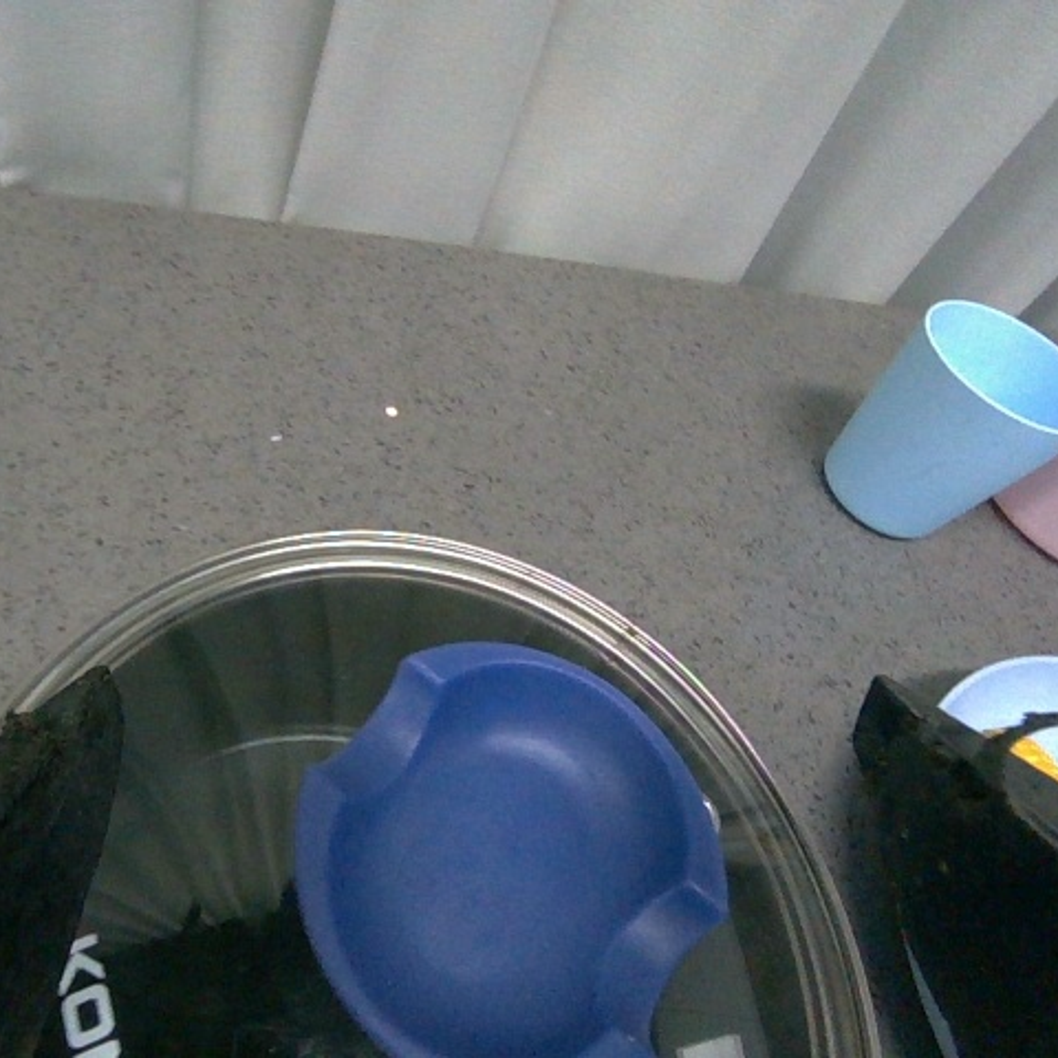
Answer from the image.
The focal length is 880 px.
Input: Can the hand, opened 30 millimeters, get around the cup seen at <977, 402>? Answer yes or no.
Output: No.
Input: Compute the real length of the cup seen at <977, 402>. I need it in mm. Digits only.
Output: 105
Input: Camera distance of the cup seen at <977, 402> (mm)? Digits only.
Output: 332
